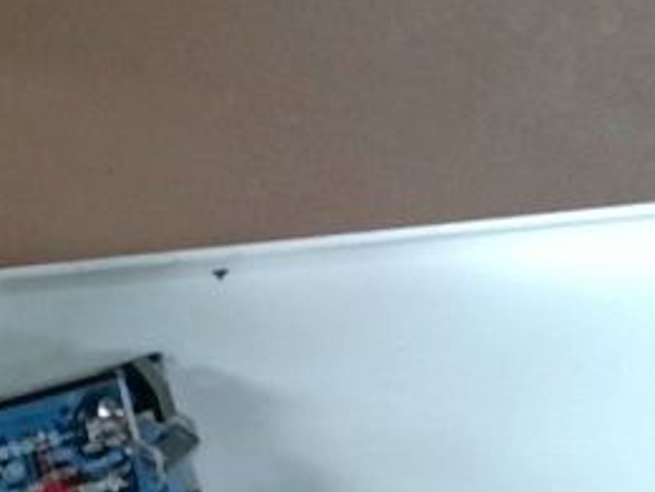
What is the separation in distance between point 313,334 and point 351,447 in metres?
0.021

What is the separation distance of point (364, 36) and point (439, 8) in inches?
1.13

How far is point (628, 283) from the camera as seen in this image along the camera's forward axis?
0.553 ft

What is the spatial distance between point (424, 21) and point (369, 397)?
226 millimetres

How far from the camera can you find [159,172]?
377 mm

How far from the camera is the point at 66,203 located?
37.9 cm

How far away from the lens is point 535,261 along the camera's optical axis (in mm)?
169

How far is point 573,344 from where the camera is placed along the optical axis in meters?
0.170

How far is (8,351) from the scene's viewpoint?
173 mm

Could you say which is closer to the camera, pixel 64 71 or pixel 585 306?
pixel 585 306

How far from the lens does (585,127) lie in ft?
1.213

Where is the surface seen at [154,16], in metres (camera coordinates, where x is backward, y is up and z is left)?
(-0.372, 0.089, 0.067)

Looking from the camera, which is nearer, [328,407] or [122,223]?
[328,407]

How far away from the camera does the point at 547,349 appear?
0.171m

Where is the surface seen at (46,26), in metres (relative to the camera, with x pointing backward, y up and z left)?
(-0.374, 0.087, 0.111)

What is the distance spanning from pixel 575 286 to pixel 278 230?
0.217 m

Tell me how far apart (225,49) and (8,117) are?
3.60 inches

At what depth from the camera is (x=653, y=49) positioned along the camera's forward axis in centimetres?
36.7

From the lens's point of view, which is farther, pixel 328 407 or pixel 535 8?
pixel 535 8

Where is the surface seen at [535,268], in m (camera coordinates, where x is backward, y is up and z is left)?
(-0.169, -0.004, -0.033)
